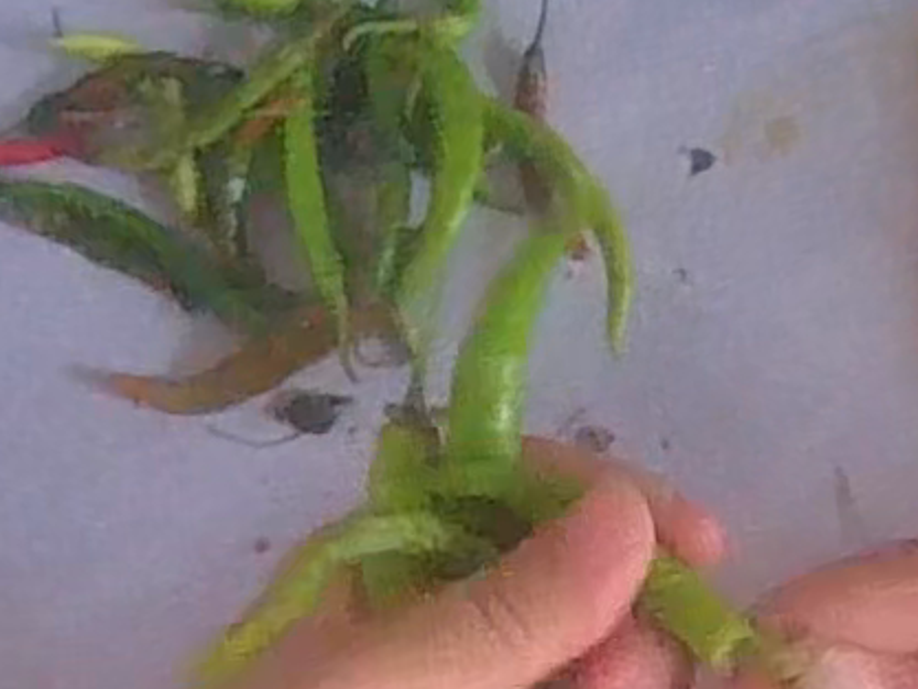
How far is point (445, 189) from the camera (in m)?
0.476
